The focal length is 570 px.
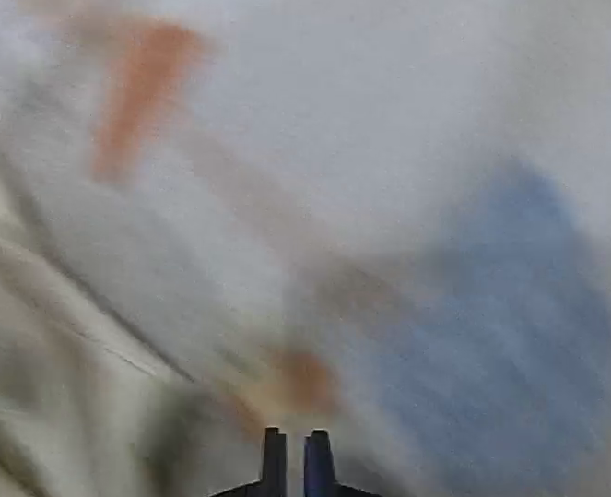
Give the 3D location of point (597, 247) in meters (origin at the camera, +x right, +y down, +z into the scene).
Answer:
(0.067, -0.001, 0.117)

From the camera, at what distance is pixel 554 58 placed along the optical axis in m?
0.121

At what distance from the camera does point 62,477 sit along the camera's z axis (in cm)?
14.8

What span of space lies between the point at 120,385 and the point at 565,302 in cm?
12.0

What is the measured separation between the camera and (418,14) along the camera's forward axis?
5.38 inches

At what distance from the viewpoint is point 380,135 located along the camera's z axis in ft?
0.464

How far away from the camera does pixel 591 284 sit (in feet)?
0.381

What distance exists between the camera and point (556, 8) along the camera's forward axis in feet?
0.391

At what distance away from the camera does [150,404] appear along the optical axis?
0.149 metres

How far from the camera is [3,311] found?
151 mm

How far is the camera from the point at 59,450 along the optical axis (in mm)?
149

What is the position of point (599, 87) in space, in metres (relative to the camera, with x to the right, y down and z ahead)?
(0.068, -0.039, 0.116)

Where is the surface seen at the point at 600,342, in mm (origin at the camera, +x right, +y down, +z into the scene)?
(67, 20, 115)
